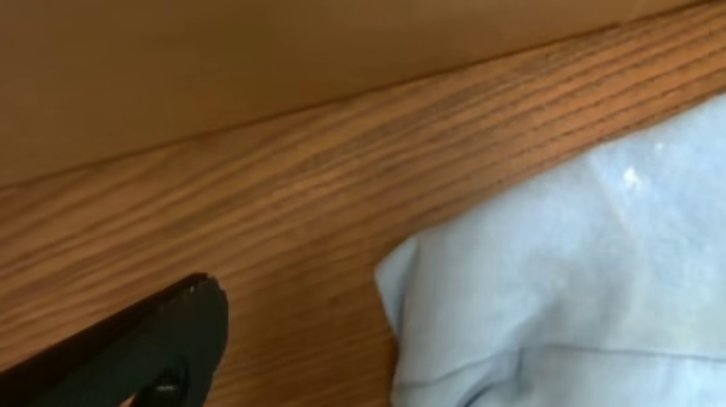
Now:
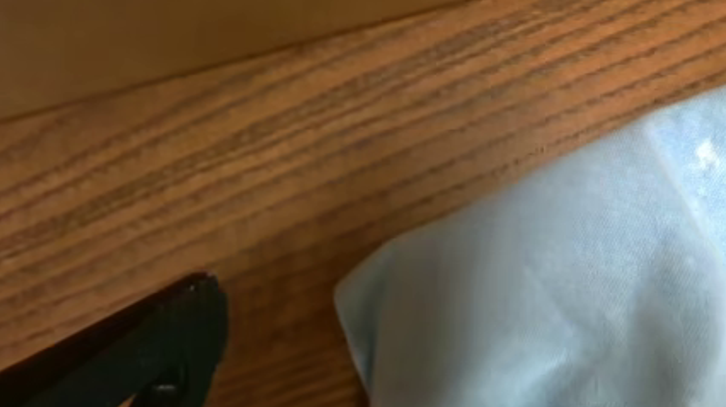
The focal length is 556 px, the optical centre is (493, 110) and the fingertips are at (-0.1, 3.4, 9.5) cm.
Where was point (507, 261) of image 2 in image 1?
[490, 249]
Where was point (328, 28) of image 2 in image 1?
[364, 86]
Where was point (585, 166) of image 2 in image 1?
[545, 185]
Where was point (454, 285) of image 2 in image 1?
[455, 266]
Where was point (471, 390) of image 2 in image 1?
[464, 337]
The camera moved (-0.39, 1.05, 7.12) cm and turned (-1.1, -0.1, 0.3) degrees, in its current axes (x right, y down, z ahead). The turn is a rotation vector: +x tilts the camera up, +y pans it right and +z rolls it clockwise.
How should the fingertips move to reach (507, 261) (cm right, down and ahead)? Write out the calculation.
Same point in image 1: (490, 249)
Lens distortion: small
With the camera's turn undone = (490, 249) rotated by (1.1, 0.1, -0.3) degrees = (492, 238)
Disparity in y = 238 − 261 = -23 px
Pixels from centre = 238 − 110 = 128 px
Depth = (focal length × move down − pixels from centre × move ahead) / disparity = (556 × 1.05 − 128 × 7.12) / (-23) = (583.8 − 911.36) / (-23) = -327.56 / (-23) = 14.2 cm
Right of the camera = (x − centre x) × depth / focal length = (507 − 493) × 14.2 / 556 = 0.4 cm
Down from the camera = (y − centre y) × depth / focal length = (261 − 110) × 14.2 / 556 = 3.9 cm
Offset = (right, down, depth) − fingertips = (0.4, 3.9, 14.2) − (-0.1, 3.4, 9.5) = (0.5, 0.5, 4.7) cm
Between the fingers? no
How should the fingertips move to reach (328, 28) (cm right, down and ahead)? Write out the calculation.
Same point in image 1: (364, 86)
Lens distortion: small
With the camera's turn undone = (364, 86) rotated by (1.1, 0.1, -0.3) degrees = (365, 76)
Disparity in y = 76 − 28 = 48 px
Pixels from centre = 76 − 110 = -34 px
Depth = (focal length × move down − pixels from centre × move ahead) / disparity = (556 × 1.05 − (-34) × 7.12) / 48 = (583.8 − (-242.08)) / 48 = 825.88 / 48 = 17.2 cm
Right of the camera = (x − centre x) × depth / focal length = (328 − 493) × 17.2 / 556 = -5.1 cm
Down from the camera = (y − centre y) × depth / focal length = (28 − 110) × 17.2 / 556 = -2.5 cm
Offset = (right, down, depth) − fingertips = (-5.1, -2.5, 17.2) − (-0.1, 3.4, 9.5) = (-5.0, -5.9, 7.7) cm
Between the fingers? no
